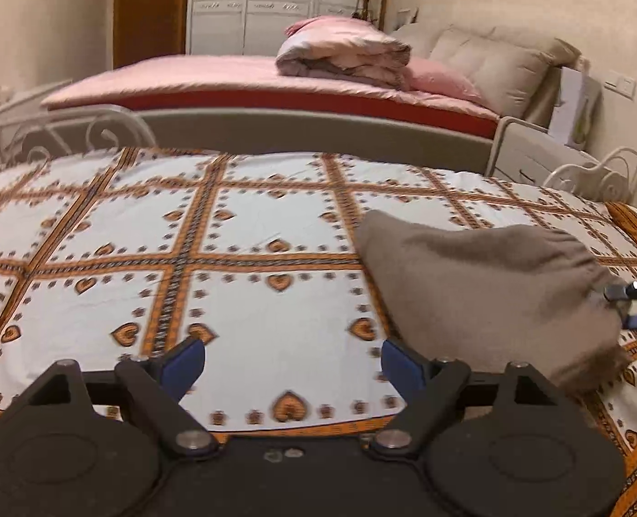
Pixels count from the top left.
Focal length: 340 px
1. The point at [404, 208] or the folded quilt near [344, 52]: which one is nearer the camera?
The point at [404, 208].
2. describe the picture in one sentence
A black gripper with blue pads is over a bed with a white, orange and brown heart-patterned sheet and a crumpled brown cloth on it, with a second bed with pink bedding behind.
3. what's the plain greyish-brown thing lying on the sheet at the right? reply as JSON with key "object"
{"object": "piece of cloth, possibly a garment"}
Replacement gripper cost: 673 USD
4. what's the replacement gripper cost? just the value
673 USD
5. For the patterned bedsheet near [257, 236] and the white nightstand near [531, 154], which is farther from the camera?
The white nightstand.
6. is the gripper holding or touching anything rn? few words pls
Nothing visibly held
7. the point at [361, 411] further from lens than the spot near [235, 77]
Nope.
